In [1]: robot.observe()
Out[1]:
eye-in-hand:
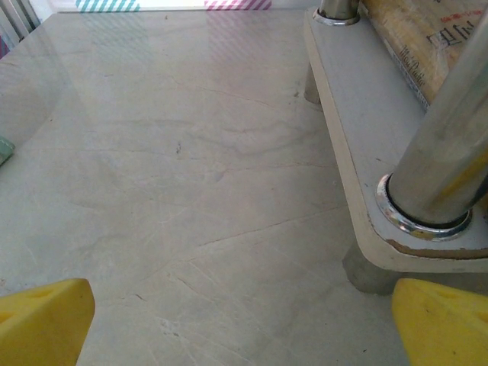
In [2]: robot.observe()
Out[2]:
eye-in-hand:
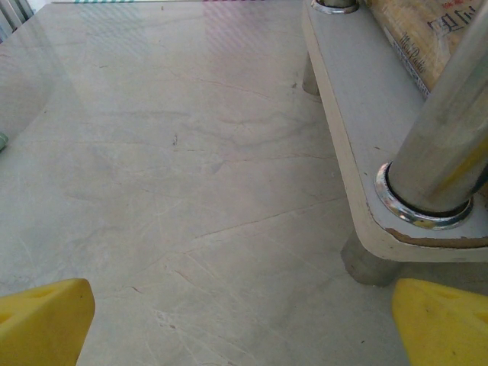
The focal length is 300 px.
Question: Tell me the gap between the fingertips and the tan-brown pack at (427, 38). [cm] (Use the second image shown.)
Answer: Measured from the fingertips, the tan-brown pack at (427, 38) is 13.5 cm away.

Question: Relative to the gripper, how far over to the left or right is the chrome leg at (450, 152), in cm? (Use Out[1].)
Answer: To be in line with the chrome leg at (450, 152), the fingertips should slide 5.4 cm to the right.

